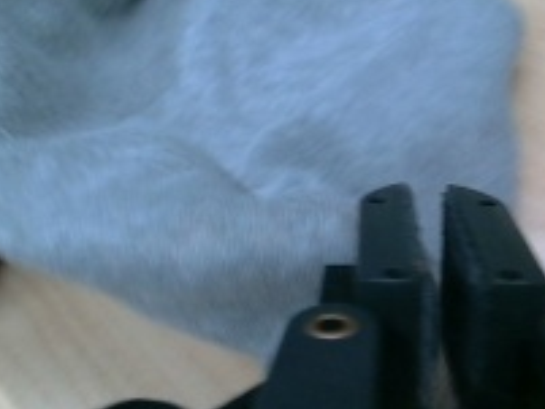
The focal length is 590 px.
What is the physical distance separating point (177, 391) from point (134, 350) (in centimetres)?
2.0

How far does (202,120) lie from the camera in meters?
0.21

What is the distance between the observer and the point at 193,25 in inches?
9.60

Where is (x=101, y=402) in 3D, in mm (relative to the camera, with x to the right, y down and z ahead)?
(-46, 55, 174)

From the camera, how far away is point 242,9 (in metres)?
0.25

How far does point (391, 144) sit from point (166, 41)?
0.11 metres

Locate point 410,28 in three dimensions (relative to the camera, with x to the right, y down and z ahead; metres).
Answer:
(0.053, -0.067, 0.219)

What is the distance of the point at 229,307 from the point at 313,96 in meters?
0.08

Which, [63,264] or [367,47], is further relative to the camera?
[367,47]

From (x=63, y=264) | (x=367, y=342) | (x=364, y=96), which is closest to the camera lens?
(x=367, y=342)

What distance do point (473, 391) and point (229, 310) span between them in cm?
9.7

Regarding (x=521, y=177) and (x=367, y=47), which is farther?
(x=367, y=47)

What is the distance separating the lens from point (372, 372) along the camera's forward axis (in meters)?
0.06

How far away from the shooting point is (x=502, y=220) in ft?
0.30

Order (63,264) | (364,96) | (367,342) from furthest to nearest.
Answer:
(364,96), (63,264), (367,342)

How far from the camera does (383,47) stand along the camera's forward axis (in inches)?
8.47

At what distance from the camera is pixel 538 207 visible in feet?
0.56

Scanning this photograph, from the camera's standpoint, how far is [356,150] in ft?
0.60

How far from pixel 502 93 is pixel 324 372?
0.524 ft

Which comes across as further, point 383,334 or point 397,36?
point 397,36

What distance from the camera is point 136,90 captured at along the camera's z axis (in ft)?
0.75

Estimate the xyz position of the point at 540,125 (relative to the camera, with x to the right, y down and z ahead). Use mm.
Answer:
(90, -27, 186)

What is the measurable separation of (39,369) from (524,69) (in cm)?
18.6
